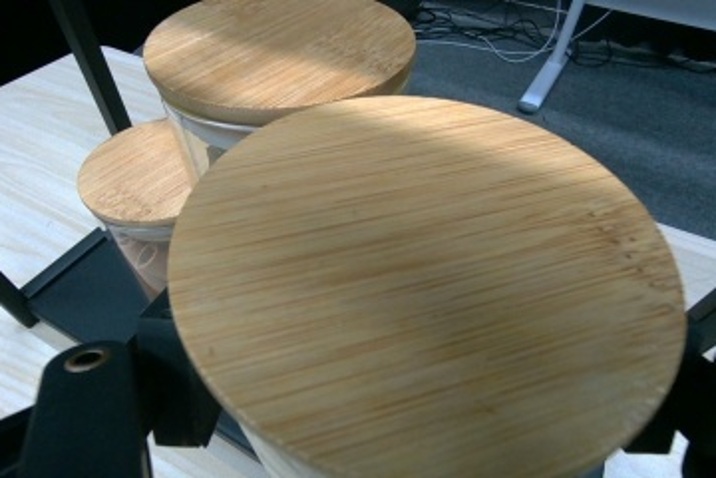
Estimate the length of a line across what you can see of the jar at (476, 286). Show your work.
Real size: about 7.8 cm
Opposite edges: (170, 286), (681, 286)
Apparent size = 681 - 170 = 511 px
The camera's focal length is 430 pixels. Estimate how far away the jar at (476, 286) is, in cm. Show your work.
Distance from the camera = focal length * real size / apparent size = 430 * 7.8 / 511 = 6.6 cm
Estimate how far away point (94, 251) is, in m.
0.259
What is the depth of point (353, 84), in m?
0.088
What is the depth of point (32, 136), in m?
0.358
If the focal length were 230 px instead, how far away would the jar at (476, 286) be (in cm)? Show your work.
Distance from the camera = focal length * real size / apparent size = 230 * 7.8 / 511 = 3.5 cm
